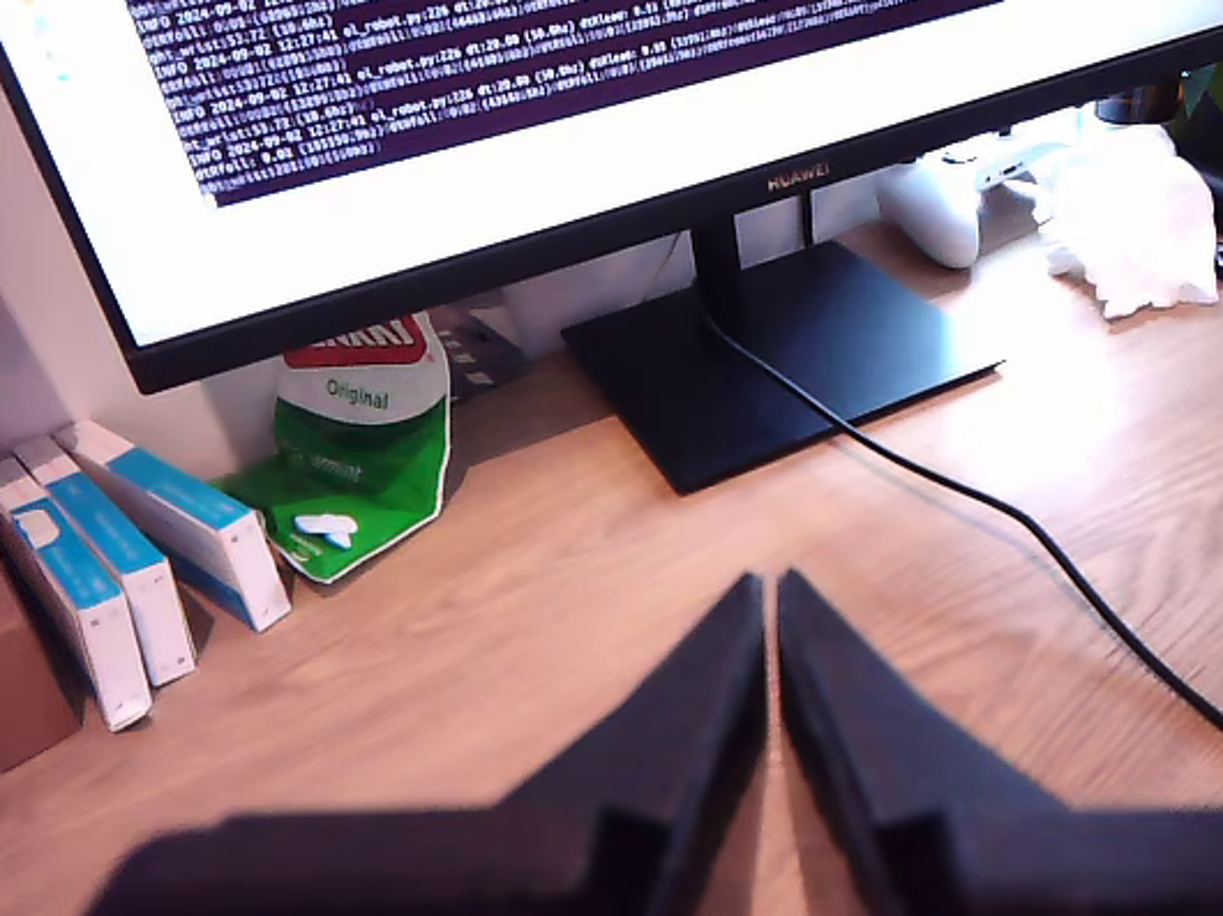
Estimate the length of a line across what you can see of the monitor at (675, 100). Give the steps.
Physical span ≈ 45.3 cm
Edge pixels: (12, 100), (1083, 100)
Span in the image = 1083 - 12 = 1071 px
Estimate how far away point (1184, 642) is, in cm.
36.7
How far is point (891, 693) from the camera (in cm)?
9.7
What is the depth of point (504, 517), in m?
0.484
